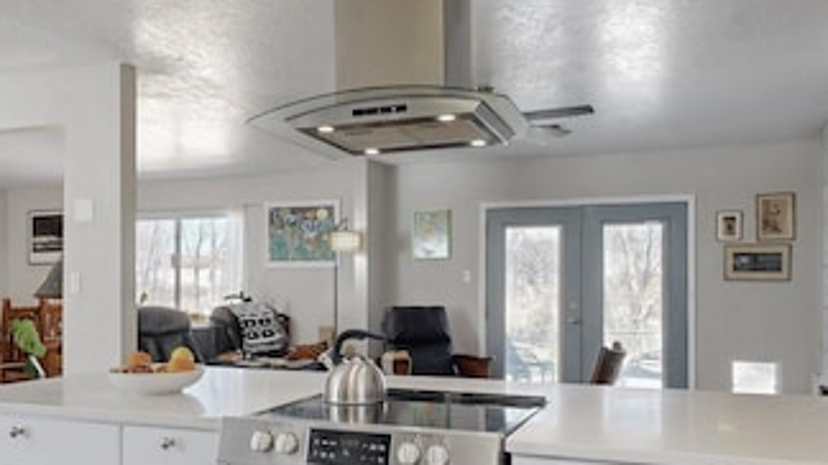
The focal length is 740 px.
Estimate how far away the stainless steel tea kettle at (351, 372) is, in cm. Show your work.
Opposite edges: (355, 329), (355, 407)
Actual span: about 21.9 cm
Span in pixels = 407 - 329 = 78 px
Depth = focal length * actual span / span in pixels = 740 * 21.9 / 78 = 207.8 cm
